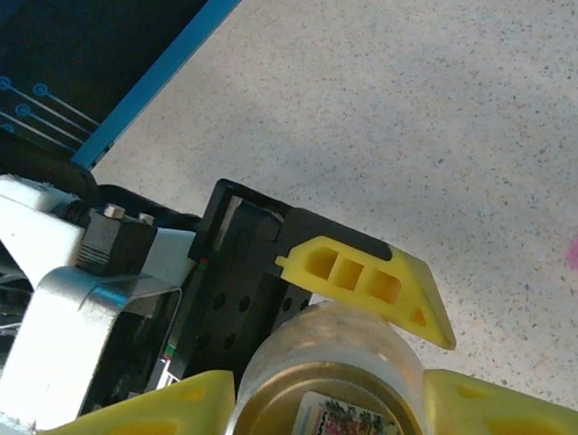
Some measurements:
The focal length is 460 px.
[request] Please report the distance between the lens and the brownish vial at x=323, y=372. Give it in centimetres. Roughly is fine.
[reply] 8 cm
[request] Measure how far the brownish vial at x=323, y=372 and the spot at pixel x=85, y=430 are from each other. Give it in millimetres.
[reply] 40 mm
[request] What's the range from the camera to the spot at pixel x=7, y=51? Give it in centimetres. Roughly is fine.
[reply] 59 cm
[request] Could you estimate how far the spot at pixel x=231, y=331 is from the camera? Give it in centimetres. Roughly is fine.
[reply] 17 cm
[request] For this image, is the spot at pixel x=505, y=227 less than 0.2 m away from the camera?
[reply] no
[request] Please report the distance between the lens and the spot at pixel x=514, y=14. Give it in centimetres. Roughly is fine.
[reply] 43 cm
